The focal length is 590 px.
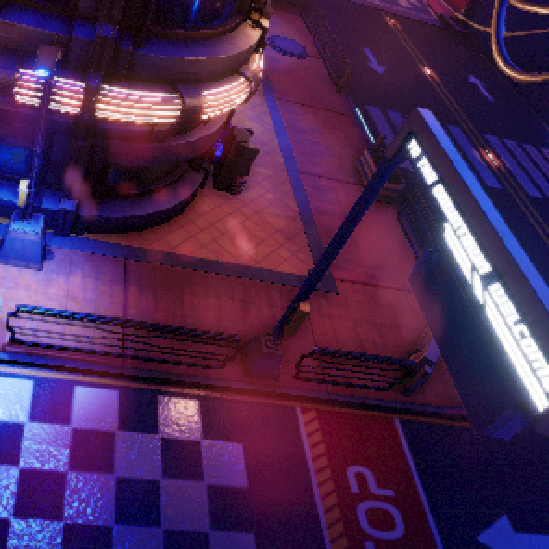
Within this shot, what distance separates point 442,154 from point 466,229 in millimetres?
1278

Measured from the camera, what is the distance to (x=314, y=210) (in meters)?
19.8

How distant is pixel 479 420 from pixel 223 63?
360 inches

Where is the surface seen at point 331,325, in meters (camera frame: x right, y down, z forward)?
(1.35, 1.26, 16.49)

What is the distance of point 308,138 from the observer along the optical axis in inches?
907

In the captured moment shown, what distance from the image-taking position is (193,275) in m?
15.7

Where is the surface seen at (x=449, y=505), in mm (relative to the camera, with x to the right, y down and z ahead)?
(3645, 4949, 14446)

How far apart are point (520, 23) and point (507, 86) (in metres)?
4.12

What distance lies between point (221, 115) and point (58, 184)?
15.7 feet

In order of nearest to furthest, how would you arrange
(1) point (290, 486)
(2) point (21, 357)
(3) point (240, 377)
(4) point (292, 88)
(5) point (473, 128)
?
(2) point (21, 357)
(1) point (290, 486)
(3) point (240, 377)
(4) point (292, 88)
(5) point (473, 128)

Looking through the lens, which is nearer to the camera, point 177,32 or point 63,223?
point 177,32

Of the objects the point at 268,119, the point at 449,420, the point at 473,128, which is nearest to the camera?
the point at 449,420

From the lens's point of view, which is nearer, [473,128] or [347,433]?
[347,433]

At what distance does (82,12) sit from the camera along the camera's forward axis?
11.2m

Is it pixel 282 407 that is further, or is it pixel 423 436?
pixel 423 436

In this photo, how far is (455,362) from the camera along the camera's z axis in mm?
8318

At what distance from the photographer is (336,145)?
77.0 feet

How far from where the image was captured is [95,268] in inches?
568

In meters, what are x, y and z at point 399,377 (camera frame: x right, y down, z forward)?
(3.00, 2.51, 16.23)

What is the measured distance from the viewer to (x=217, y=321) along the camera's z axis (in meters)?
14.9

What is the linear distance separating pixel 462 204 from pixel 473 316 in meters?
1.53

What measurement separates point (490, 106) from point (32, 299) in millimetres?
27654

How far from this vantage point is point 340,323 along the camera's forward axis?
16.7 metres
